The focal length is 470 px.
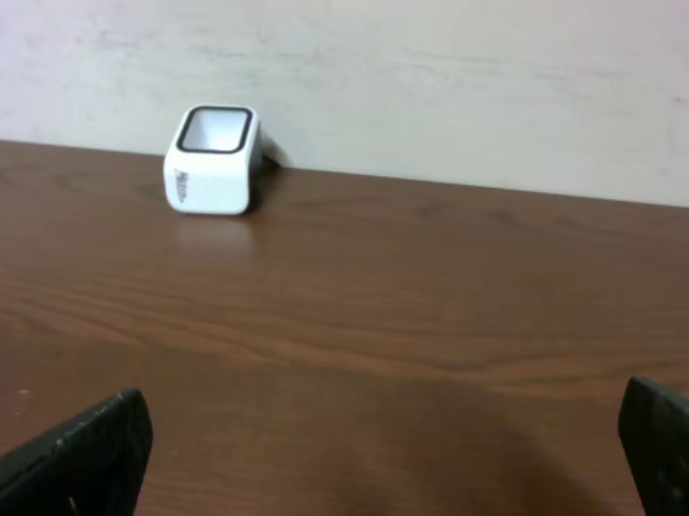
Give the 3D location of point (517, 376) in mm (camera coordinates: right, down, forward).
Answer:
(124, 85, 325)

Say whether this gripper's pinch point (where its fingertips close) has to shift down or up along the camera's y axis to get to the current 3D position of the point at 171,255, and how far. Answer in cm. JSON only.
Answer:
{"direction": "up", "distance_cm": 3.7}

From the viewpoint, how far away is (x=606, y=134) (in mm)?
536

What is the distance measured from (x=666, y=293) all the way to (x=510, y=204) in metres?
0.201

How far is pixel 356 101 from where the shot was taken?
0.572m

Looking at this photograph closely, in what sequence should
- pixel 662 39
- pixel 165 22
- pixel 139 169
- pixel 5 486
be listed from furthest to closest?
pixel 139 169
pixel 165 22
pixel 662 39
pixel 5 486

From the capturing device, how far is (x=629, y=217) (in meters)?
0.534

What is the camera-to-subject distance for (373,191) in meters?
0.574

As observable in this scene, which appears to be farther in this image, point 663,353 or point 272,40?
point 272,40

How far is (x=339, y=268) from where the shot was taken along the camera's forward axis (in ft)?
1.425

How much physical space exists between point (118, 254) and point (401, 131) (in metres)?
0.349

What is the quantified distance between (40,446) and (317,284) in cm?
34.1

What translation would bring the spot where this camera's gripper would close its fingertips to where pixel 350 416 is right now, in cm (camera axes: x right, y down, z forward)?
(-0.2, 6.7, 20.3)

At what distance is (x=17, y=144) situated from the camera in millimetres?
682

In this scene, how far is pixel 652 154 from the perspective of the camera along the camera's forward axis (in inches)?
21.17

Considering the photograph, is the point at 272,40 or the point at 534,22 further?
the point at 272,40

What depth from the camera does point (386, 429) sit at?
28.9 centimetres

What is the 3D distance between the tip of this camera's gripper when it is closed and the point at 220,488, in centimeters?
20.2

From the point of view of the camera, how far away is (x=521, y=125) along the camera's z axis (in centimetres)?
55.0

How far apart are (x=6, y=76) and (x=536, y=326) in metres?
0.722

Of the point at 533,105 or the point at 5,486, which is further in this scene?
the point at 533,105

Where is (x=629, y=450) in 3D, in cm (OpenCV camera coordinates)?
(5.7, 3.9, 8.9)

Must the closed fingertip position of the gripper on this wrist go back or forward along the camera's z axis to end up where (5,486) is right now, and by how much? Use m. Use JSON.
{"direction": "back", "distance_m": 0.032}

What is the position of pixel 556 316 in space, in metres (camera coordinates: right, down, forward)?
(0.179, 0.049, 0.380)

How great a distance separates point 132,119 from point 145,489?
0.524 metres

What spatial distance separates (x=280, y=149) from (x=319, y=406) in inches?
16.07

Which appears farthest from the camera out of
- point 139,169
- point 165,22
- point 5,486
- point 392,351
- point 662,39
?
point 139,169
